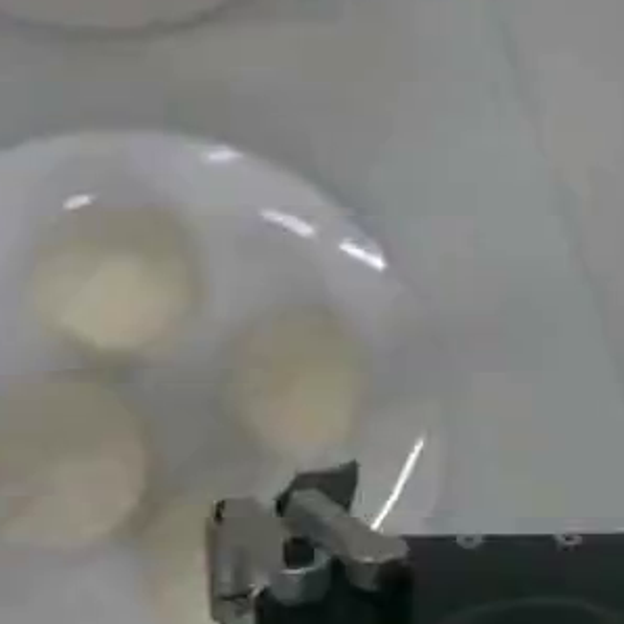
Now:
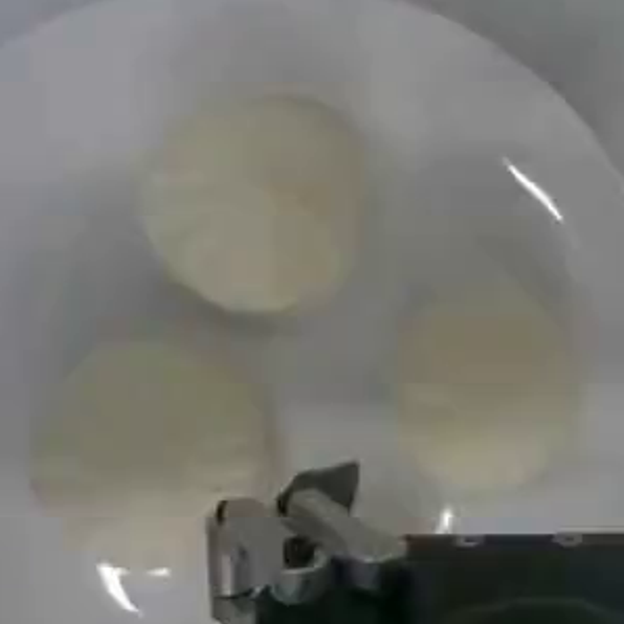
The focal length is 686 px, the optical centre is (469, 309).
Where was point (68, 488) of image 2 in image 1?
out of view
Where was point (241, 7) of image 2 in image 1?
[86, 153]
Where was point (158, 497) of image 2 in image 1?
[66, 495]
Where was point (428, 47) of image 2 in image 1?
[217, 166]
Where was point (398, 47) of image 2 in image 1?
[197, 168]
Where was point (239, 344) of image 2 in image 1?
[113, 377]
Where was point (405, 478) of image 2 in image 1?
[250, 454]
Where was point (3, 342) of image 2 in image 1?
out of view
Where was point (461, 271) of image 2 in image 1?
[265, 307]
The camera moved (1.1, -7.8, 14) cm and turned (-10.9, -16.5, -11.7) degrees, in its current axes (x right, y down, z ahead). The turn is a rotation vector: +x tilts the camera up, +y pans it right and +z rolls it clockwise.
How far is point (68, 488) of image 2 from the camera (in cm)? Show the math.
In image 1: out of view, so can't triangulate
Estimated depth: about 24.0 cm
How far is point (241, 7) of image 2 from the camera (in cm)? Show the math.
In image 1: (86, 153)
Lens distortion: small
Corrected for the turn = (86, 153) rotated by (10.9, 16.5, 11.7) degrees = (346, -22)
Disparity in x = 346 - 241 = 105 px
Pixels from centre = 346 - 469 = -123 px
Depth = (focal length * move right - pixels from centre * move ahead) / disparity = (686 * 1.1 - (-123) * 14) / 105 = (754.6 - (-1722)) / 105 = 2476.6 / 105 = 23.6 cm
